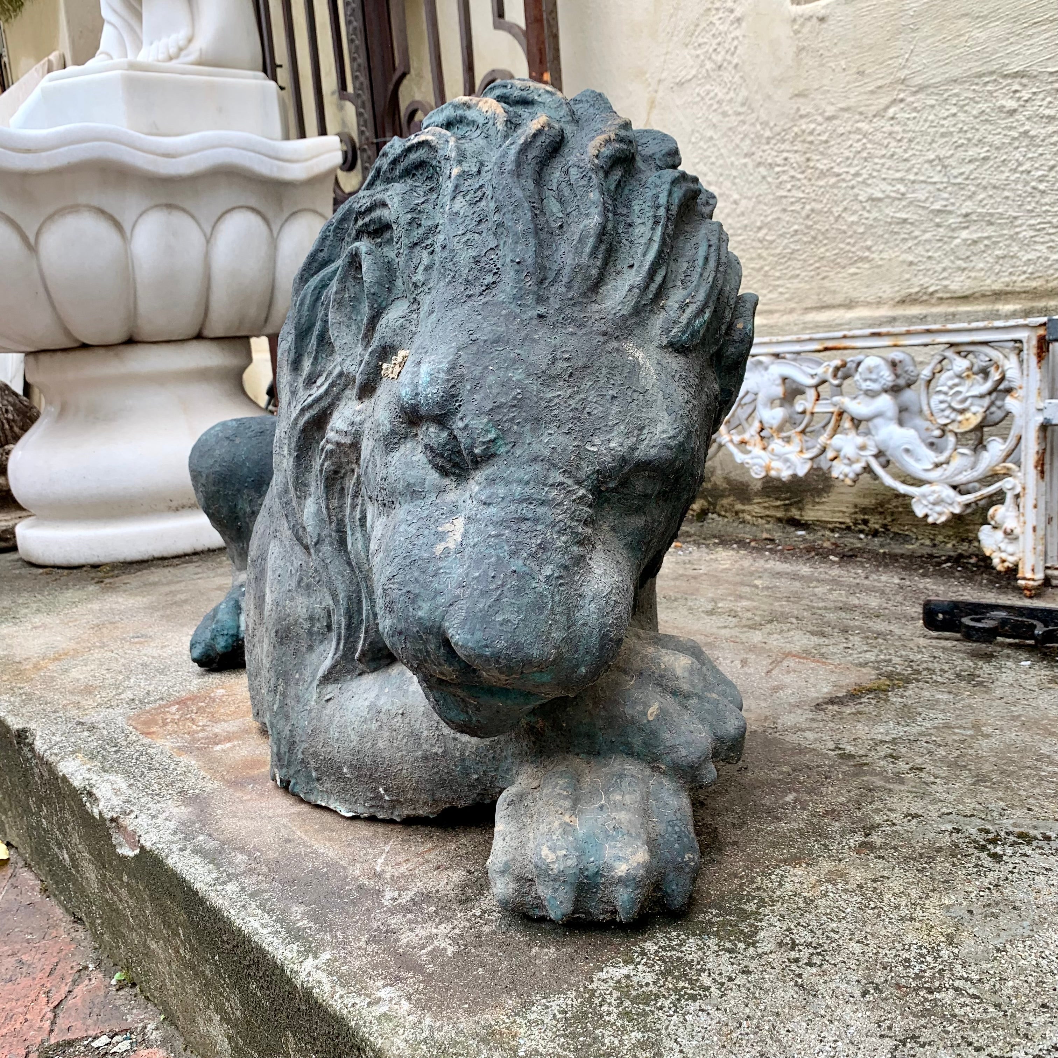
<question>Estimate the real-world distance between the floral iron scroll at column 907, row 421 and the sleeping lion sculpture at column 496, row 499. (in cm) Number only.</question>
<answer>115</answer>
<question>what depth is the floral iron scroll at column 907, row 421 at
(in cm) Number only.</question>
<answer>196</answer>
